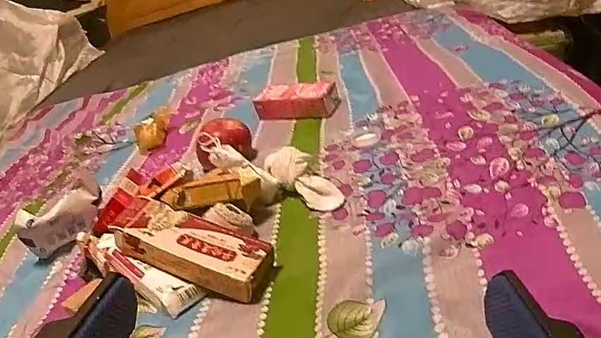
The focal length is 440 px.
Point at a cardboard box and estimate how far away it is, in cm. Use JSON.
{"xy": [281, 100], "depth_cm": 69.8}
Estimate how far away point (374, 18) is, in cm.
115.7
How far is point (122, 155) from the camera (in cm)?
73.6
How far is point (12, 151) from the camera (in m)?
0.924
